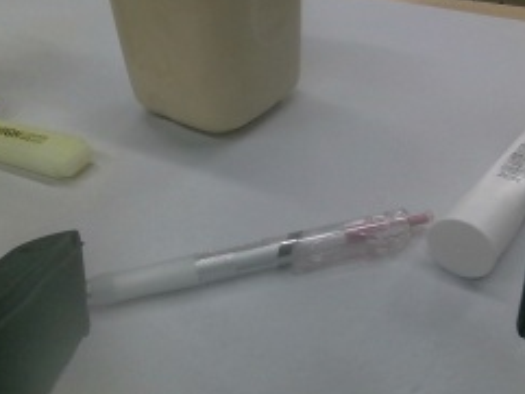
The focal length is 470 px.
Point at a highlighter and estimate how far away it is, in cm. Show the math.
Position in the image: (49, 153)
Edge pixels: (0, 161), (9, 123)
Apparent size = sqrt((9 - 0)**2 + (161 - 123)**2) = 39 px
Physical size ~ 2.1 cm
Depth = focal length * physical size / apparent size = 470 * 2.1 / 39 = 25.3 cm
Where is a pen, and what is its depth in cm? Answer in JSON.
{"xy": [369, 236], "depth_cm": 18.6}
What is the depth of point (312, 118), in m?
0.268
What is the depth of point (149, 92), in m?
0.260
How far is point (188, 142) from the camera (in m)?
0.256
